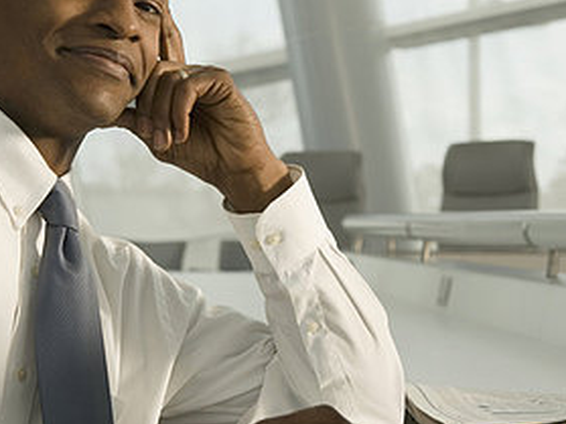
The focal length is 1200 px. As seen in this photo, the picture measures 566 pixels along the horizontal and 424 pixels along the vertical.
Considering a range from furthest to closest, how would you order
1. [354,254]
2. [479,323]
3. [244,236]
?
[354,254] → [479,323] → [244,236]

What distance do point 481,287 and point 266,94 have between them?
21.9 ft

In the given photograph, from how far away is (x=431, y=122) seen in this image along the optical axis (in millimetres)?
9087

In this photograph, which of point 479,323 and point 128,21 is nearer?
point 128,21

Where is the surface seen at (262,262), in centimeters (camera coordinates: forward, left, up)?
(152, 3, -6)

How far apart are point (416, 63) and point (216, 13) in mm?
1613

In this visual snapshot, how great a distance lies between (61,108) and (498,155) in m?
5.67

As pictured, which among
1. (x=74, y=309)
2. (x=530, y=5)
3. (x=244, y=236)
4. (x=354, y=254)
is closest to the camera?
(x=74, y=309)

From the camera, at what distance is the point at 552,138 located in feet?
28.3

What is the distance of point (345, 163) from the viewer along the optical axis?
6975 mm

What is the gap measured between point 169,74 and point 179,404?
1.41 ft

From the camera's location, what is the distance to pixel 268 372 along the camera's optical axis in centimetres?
154

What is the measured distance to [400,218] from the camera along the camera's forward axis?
3754 millimetres

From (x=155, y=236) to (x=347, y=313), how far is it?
8.13 meters

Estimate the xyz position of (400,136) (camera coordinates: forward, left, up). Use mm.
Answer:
(9117, -899, 573)

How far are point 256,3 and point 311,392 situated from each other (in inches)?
316

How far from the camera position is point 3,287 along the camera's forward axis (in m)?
1.25

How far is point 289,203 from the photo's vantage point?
152 cm

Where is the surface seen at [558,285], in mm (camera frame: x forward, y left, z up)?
(2430, -562, -149)

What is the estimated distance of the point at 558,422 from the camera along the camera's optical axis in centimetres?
139

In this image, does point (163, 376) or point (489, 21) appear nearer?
point (163, 376)

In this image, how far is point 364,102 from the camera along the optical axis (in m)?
9.10
